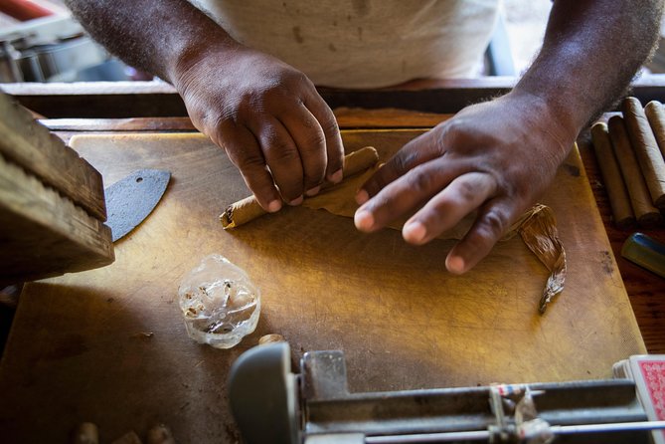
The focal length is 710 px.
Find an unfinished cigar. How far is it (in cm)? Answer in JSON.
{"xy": [255, 210], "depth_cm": 60.4}
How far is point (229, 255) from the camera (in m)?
0.595
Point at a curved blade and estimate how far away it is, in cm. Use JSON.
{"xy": [133, 199], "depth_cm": 62.2}
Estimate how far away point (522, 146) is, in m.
0.567
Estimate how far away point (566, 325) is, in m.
0.552
